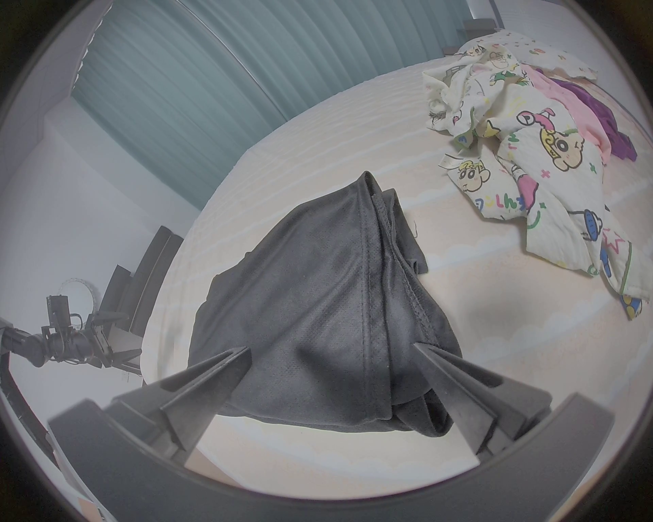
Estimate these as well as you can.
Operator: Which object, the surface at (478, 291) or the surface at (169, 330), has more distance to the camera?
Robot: the surface at (169, 330)
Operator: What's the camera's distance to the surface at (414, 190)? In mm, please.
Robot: 177 millimetres
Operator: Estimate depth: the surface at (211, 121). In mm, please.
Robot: 1113 millimetres
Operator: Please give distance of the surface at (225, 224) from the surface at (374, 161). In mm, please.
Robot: 391 millimetres
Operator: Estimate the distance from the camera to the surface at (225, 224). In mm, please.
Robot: 426 millimetres
